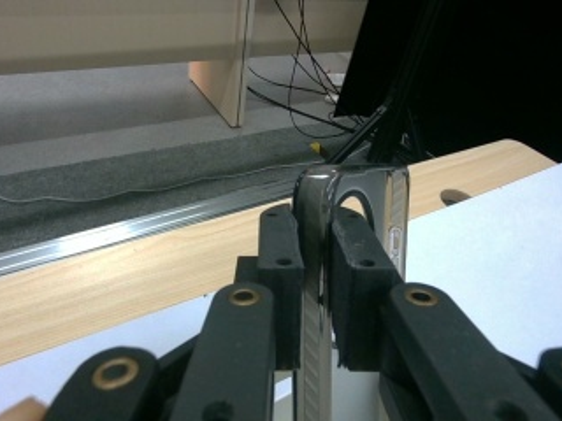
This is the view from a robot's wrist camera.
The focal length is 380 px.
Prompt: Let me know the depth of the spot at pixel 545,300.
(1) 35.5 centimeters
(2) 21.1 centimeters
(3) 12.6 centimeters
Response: 1

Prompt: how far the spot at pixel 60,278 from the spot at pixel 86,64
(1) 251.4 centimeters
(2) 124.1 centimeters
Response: 2

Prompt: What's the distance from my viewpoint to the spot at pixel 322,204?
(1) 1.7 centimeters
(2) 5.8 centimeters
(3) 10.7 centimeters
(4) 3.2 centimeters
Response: 3

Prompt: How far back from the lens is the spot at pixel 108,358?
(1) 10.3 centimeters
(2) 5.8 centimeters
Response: 2

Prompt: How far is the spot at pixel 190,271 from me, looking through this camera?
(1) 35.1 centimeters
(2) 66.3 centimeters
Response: 1

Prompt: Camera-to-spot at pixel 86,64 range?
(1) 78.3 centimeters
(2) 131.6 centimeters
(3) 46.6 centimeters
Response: 2

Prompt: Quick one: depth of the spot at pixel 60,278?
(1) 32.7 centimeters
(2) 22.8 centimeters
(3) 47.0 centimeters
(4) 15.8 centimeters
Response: 1

